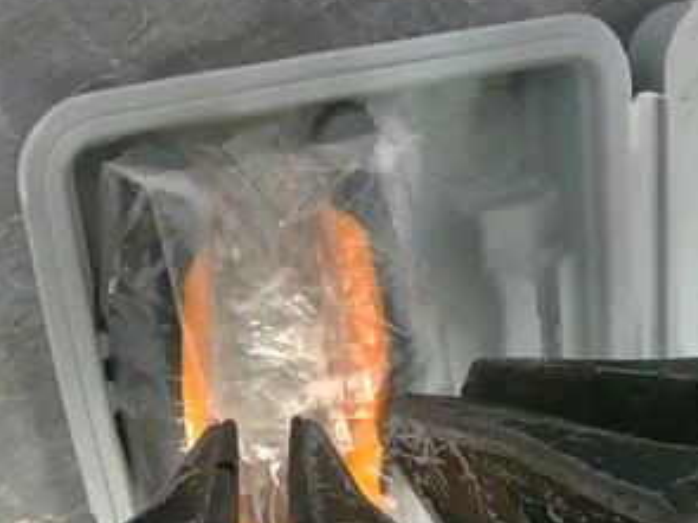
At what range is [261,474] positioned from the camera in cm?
17.9

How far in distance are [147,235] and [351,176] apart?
0.039 m

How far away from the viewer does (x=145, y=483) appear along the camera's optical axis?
19.4 cm

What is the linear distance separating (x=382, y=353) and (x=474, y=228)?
0.046 m

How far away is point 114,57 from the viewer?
7.02 inches

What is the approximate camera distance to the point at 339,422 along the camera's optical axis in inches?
7.14

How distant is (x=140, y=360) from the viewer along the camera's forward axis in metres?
0.176

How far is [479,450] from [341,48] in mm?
88

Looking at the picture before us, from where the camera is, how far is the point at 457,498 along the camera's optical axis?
0.165 metres

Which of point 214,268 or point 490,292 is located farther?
point 490,292

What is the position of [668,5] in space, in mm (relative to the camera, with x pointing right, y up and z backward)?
(72, 57, -220)

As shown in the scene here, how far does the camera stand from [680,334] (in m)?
0.241

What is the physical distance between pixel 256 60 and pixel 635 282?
0.324 ft

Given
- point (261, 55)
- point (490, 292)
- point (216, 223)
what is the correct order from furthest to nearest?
point (490, 292) > point (261, 55) > point (216, 223)

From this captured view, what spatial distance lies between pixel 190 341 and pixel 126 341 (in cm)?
1.6

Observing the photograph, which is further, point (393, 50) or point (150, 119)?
point (393, 50)

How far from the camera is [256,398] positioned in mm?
175

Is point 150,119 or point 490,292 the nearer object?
point 150,119

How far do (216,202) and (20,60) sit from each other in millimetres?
47

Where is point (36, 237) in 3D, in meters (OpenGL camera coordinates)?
(-0.062, 0.005, -0.179)

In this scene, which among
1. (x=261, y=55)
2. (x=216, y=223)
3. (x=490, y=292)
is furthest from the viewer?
(x=490, y=292)

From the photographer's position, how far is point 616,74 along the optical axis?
21.3 centimetres

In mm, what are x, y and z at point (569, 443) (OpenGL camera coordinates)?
(33, -27, -140)
